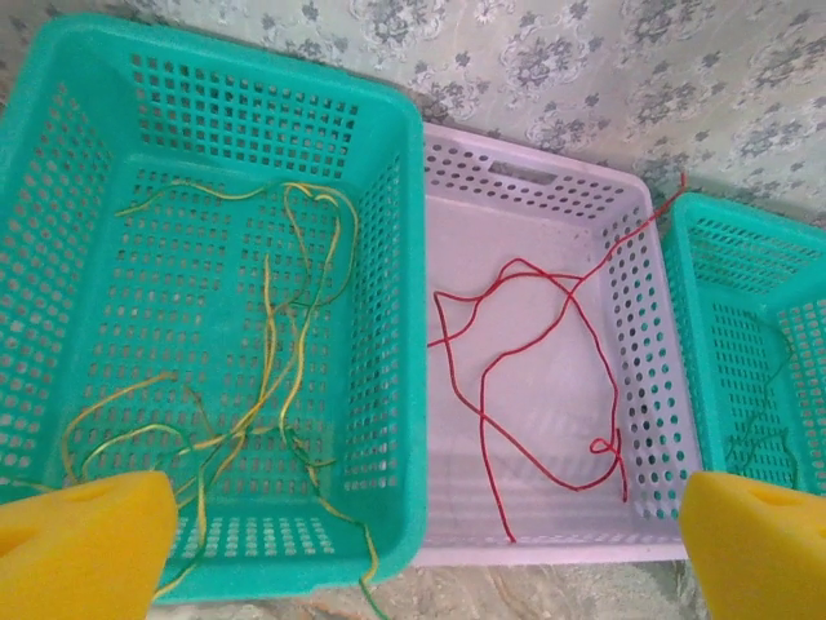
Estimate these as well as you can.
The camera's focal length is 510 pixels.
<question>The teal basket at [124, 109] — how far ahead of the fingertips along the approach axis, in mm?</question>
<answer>about 344mm</answer>
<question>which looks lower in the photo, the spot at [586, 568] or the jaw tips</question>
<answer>the spot at [586, 568]</answer>
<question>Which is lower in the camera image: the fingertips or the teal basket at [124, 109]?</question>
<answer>the fingertips</answer>
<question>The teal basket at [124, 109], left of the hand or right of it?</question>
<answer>left</answer>
